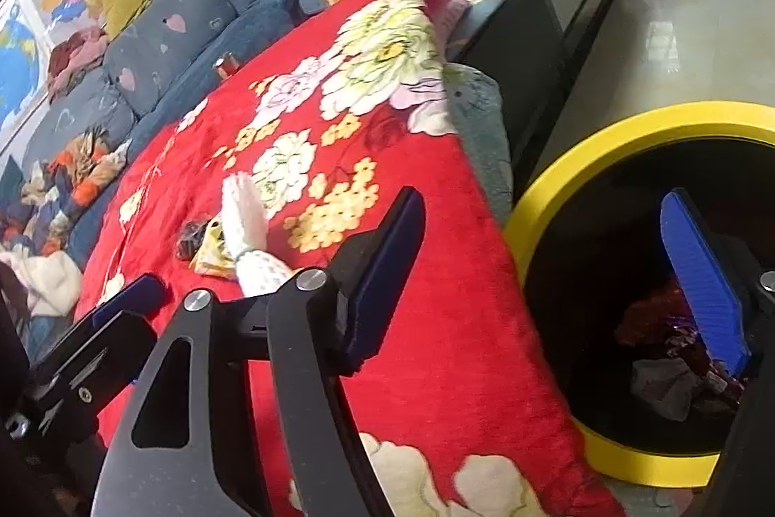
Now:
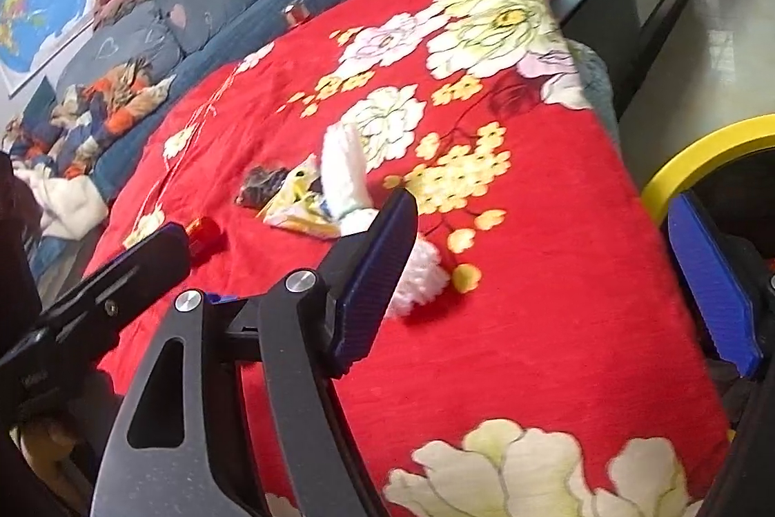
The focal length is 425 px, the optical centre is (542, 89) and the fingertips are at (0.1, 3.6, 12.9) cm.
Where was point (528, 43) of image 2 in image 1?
[403, 75]
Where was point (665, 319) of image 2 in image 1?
[504, 340]
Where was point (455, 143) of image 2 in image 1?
[337, 181]
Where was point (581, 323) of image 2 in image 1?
[424, 344]
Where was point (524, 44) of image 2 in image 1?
[399, 76]
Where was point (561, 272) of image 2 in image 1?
[411, 297]
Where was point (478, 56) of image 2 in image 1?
[359, 94]
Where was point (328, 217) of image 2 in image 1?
[232, 261]
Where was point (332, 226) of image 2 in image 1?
[235, 269]
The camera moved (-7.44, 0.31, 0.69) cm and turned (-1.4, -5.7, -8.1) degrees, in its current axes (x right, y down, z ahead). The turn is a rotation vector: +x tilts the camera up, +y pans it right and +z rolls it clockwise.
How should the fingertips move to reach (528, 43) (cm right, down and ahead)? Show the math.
Match in image 1: (403, 75)
Lens distortion: too large to triangulate
Depth ≈ 37.7 cm
Right of the camera = (x − centre x) × depth / focal length = (528 − 542) × 37.7 / 425 = -1.2 cm
Down from the camera = (y − centre y) × depth / focal length = (43 − 89) × 37.7 / 425 = -4.1 cm
Offset = (right, down, depth) − fingertips = (-1.2, -4.1, 37.7) − (0.1, 3.6, 12.9) = (-1.3, -7.7, 24.8) cm
Between the fingers? no
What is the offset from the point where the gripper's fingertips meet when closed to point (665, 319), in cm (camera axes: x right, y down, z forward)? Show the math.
Match in image 1: (504, 340)
Lens distortion: too large to triangulate
Depth ≈ 17.0 cm
Right of the camera ≈ 5.7 cm
Down from the camera ≈ 10.7 cm
Offset = (right, down, depth) − fingertips = (5.7, 10.7, 17.0) − (0.1, 3.6, 12.9) = (5.6, 7.1, 4.1) cm
Between the fingers? no
